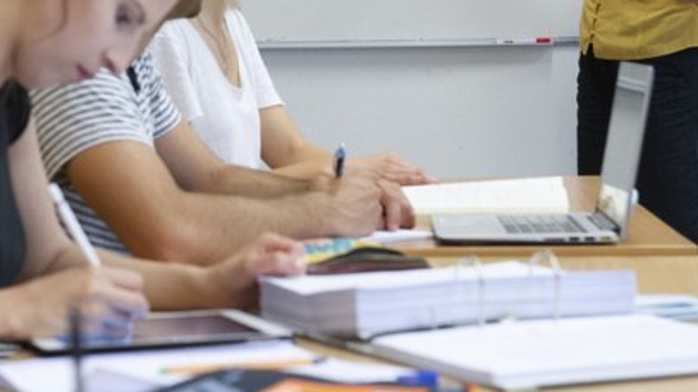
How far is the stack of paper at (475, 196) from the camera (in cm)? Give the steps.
Endpoints: (406, 197), (567, 194)
True size ≈ 28.6 cm
Size in the image = √((567 − 406)² + (197 − 194)²) = 161 px
Focal length ≈ 1540 px
Depth = focal length × true size / size in the image = 1540 × 28.6 / 161 = 273.6 cm
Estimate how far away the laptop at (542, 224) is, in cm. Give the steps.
Endpoints: (438, 242), (654, 68)
True size ≈ 41.6 cm
Size in the image = √((654 − 438)² + (242 − 68)²) = 277 px
Depth = focal length × true size / size in the image = 1540 × 41.6 / 277 = 231.3 cm
